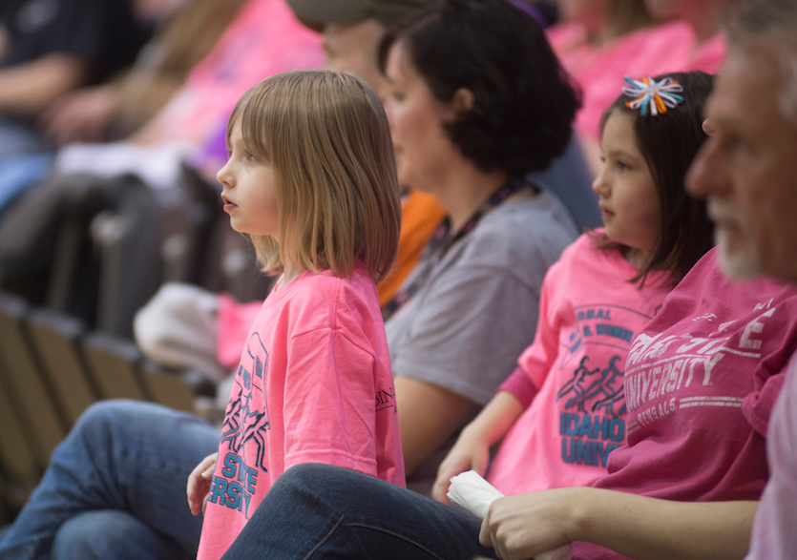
In this picture, how far from the camera is the hair bow located at column 653, row 94? I need it in cm. Format: JSON
Answer: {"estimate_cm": 137}
closer one? point column 638, row 298 / the orange shirt located at column 411, row 238
Format: JSON
Answer: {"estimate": "point column 638, row 298"}
How far does the camera sit from point column 416, row 238? I need it in cm. Format: JSON
Answer: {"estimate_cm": 187}
Find the distance between point column 518, row 308 and the camera. I need it in cm. Format: JSON
Answer: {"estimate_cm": 162}
How far away from the viewer does point column 373, row 398 sit? I need it in cm. Format: JSON
Answer: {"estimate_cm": 129}
